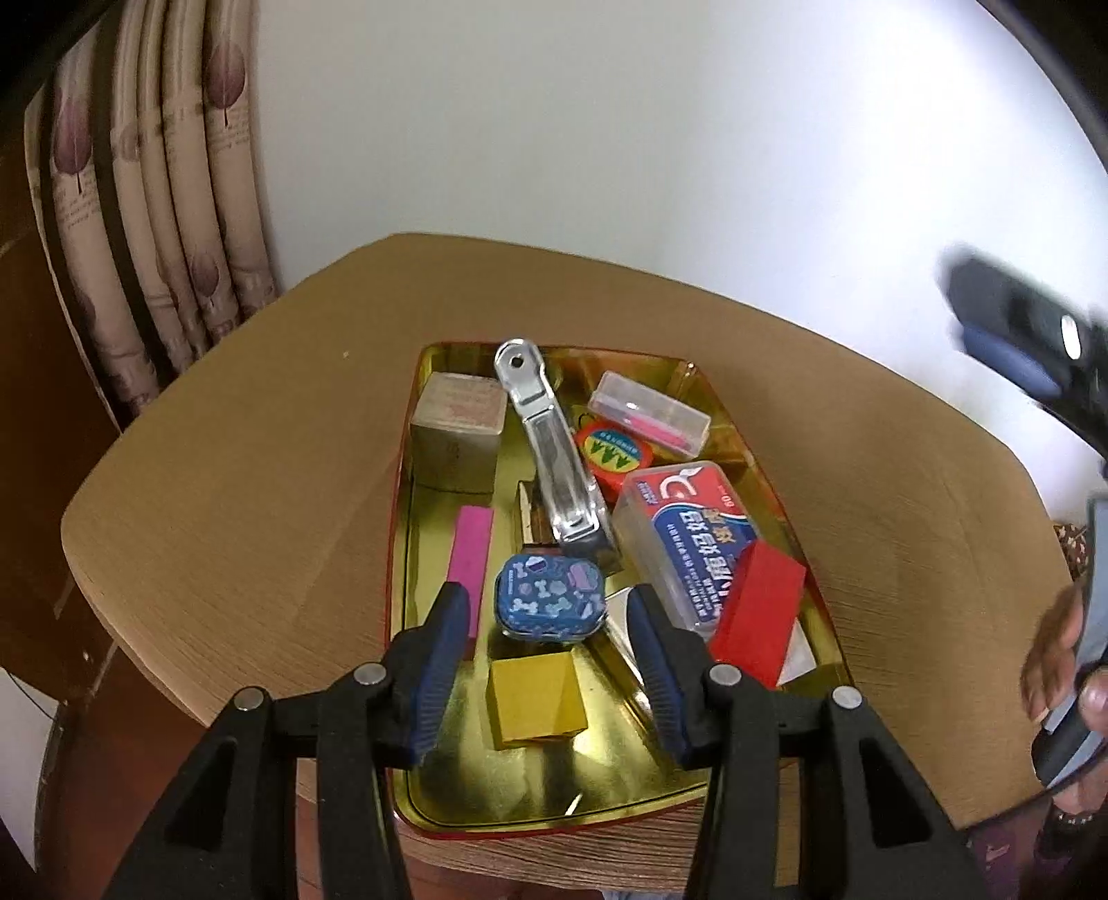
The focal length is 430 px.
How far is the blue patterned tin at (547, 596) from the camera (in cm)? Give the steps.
True size ~ 4.5 cm
Opposite edges: (493, 592), (606, 602)
Size in the image = sqrt((606 - 493)**2 + (602 - 592)**2) = 113 px
Depth = focal length * true size / size in the image = 430 * 4.5 / 113 = 17.1 cm
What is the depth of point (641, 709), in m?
0.172
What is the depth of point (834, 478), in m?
0.270
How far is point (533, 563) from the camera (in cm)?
17.0
